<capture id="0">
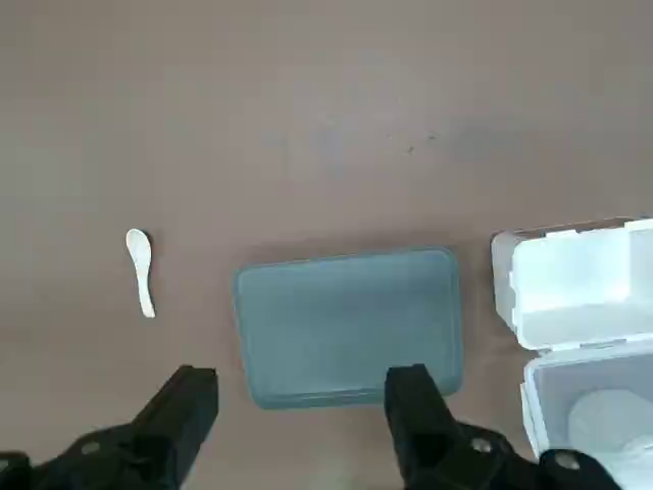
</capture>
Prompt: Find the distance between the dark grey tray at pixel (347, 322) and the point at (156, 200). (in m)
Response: 0.355 meters

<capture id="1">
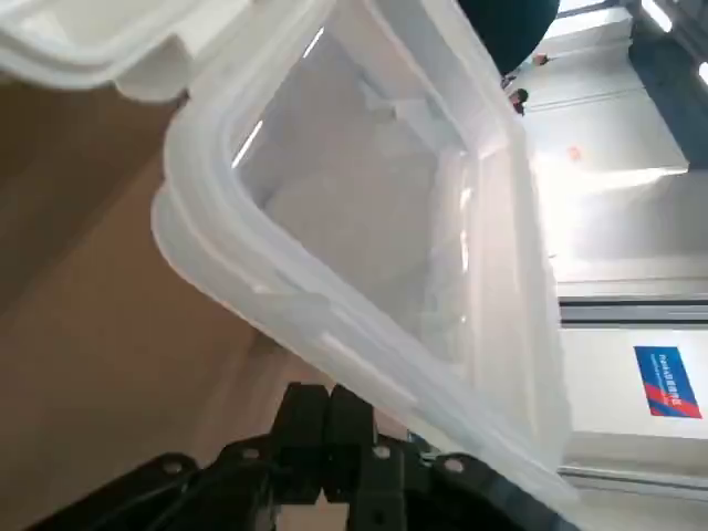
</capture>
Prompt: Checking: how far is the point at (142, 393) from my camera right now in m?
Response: 0.198 meters

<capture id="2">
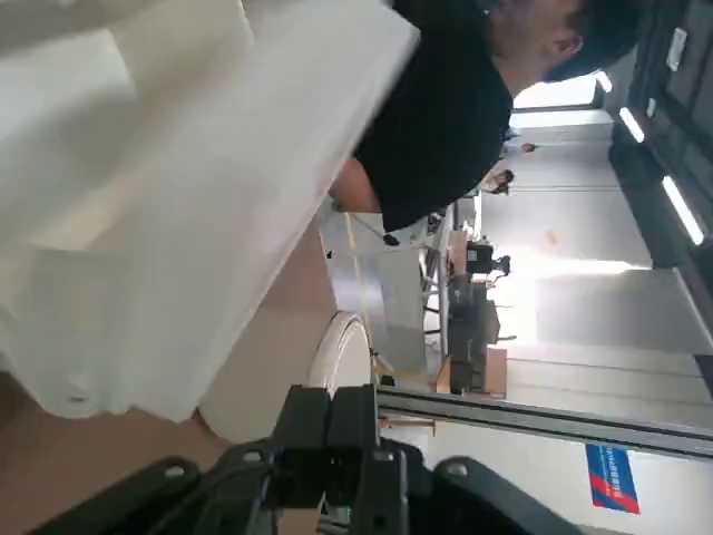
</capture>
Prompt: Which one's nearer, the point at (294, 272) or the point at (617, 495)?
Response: the point at (294, 272)

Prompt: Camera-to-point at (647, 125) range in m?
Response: 5.015 meters

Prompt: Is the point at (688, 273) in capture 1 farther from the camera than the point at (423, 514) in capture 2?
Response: yes

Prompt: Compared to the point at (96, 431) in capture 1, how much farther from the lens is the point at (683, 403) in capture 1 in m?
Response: 2.731 meters

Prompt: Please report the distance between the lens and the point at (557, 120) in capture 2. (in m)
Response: 6.095 meters

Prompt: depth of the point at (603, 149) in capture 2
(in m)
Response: 5.897 meters

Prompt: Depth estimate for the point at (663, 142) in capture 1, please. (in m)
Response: 4.586 meters

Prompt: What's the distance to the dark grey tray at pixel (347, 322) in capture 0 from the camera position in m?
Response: 0.626 meters

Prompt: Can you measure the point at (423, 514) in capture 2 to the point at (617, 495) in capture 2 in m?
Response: 3.757 meters

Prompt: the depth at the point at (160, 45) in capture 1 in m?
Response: 0.083 meters

